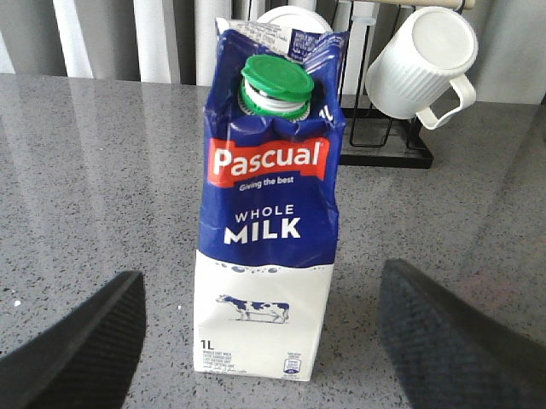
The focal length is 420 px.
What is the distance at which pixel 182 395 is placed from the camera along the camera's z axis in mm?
254

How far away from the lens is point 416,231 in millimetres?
397

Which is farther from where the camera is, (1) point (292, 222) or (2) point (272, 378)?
(2) point (272, 378)

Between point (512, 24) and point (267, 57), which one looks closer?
point (267, 57)

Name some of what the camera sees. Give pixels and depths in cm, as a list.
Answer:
- milk (269, 196): 18.5 cm

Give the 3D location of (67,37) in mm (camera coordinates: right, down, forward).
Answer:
(-291, -210, 598)

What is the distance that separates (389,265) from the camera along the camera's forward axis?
0.104 meters

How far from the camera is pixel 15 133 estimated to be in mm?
486

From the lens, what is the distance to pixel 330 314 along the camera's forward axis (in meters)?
0.310

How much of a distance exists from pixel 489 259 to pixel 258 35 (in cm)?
29.7

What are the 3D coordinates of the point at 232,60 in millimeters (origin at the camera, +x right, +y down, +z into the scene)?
(-18, -54, 181)

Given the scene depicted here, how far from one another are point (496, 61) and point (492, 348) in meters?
0.691

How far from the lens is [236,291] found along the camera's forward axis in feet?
0.693

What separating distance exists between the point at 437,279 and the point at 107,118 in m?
0.422

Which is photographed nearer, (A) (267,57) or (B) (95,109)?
(A) (267,57)

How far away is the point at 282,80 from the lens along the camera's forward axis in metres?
0.170

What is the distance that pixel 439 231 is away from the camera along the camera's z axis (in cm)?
40.0

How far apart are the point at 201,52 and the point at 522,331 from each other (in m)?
0.515
